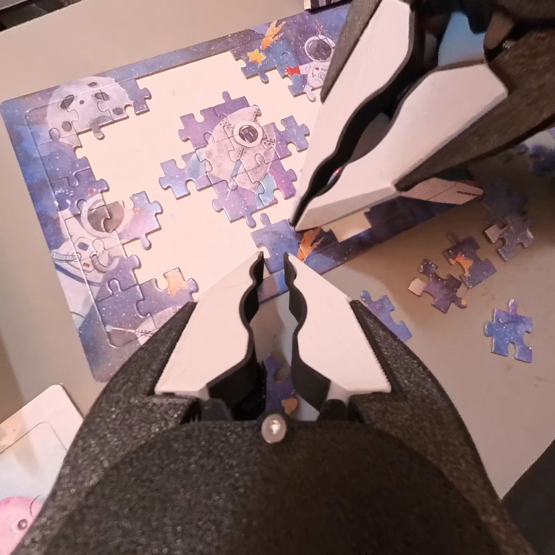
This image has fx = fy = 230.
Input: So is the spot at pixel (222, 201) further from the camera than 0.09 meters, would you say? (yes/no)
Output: Yes
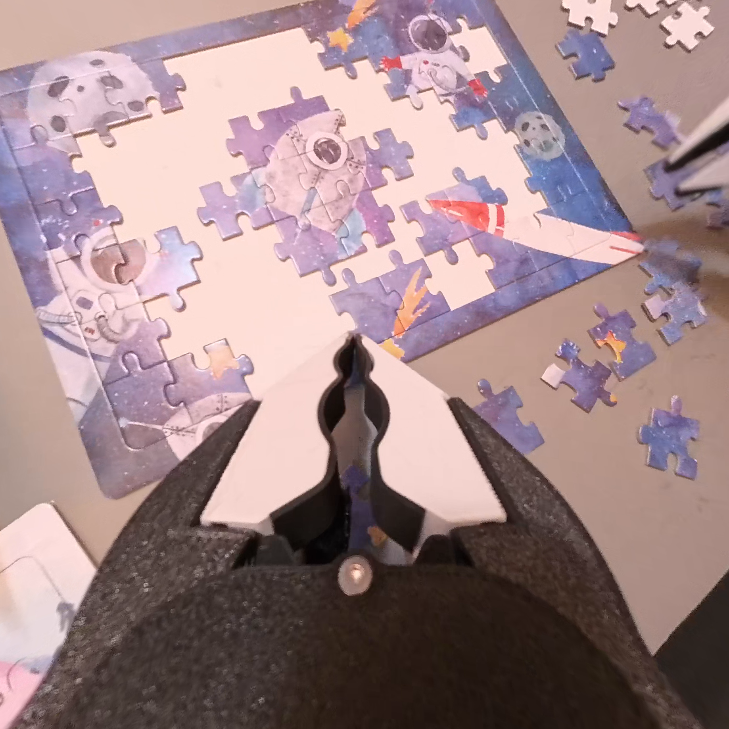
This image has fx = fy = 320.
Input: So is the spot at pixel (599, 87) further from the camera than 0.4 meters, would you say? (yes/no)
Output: No
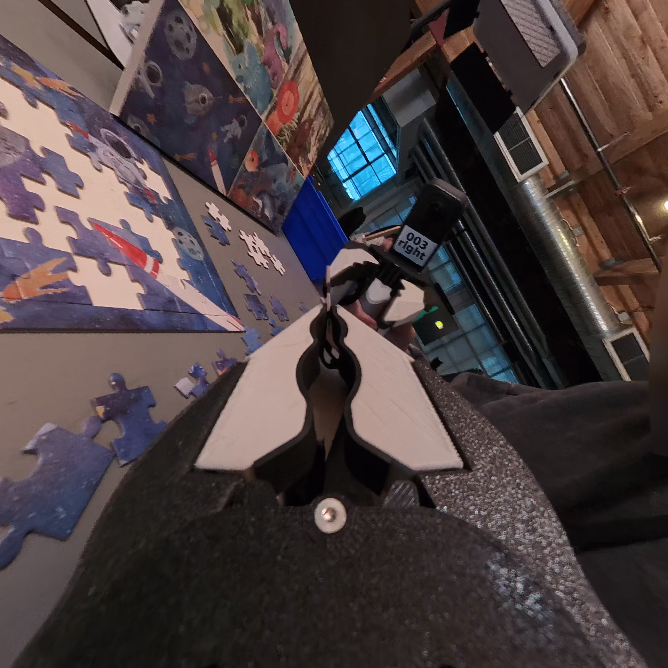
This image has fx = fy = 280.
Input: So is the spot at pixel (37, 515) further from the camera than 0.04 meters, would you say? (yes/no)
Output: Yes
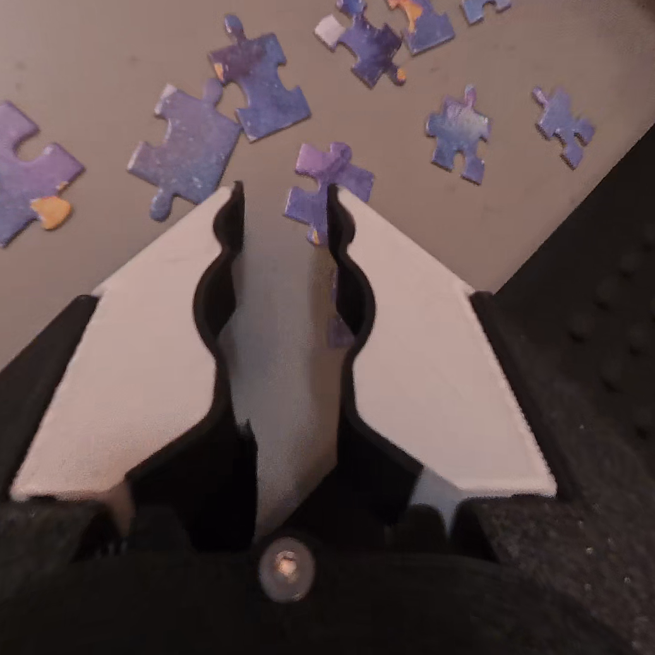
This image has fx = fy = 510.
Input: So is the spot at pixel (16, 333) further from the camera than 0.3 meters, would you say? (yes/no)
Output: No
